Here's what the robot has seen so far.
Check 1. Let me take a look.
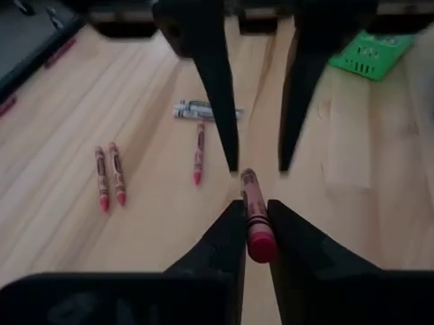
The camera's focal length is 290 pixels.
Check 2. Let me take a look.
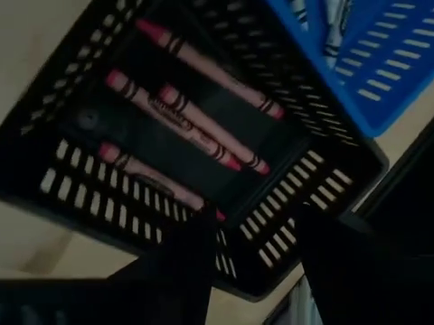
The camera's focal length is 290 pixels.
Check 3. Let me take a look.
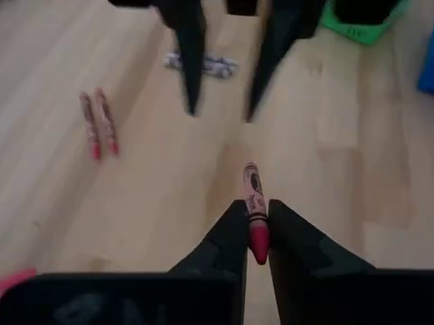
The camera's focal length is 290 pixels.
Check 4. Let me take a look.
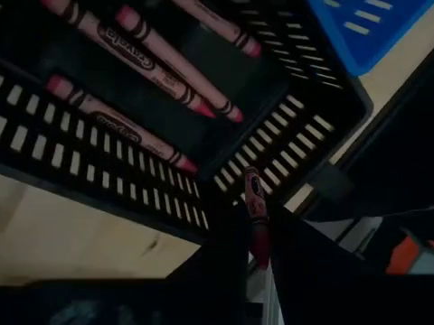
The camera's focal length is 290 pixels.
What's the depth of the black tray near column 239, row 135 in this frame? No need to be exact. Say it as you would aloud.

nineteen centimetres

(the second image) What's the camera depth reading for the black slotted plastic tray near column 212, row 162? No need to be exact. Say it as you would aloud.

eighteen centimetres

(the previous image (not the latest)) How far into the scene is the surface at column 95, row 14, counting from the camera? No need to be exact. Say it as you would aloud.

forty-two centimetres

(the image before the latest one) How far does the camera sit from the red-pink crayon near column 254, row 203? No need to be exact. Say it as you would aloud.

ten centimetres

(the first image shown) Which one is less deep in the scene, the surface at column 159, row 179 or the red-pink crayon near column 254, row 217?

the red-pink crayon near column 254, row 217

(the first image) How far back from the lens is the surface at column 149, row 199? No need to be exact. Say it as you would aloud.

thirty centimetres

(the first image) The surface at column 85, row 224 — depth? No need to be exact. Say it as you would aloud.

thirty centimetres

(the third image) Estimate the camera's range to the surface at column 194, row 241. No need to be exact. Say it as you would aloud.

twenty-five centimetres

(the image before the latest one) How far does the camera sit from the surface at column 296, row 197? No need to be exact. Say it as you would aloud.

twenty-seven centimetres

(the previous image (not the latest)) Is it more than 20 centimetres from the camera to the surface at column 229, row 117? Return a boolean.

true

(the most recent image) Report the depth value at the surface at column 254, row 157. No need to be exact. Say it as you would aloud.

eighteen centimetres

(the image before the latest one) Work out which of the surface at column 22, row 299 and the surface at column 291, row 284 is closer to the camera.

the surface at column 22, row 299

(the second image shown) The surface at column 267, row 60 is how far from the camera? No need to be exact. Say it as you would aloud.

thirteen centimetres

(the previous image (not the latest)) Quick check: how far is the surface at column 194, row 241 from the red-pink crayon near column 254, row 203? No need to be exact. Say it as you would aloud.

sixteen centimetres

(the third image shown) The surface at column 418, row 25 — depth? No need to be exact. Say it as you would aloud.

thirty-nine centimetres

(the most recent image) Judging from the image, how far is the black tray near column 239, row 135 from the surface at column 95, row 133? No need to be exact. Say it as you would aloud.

nine centimetres

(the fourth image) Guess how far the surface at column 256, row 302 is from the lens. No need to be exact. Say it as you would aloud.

twenty-six centimetres

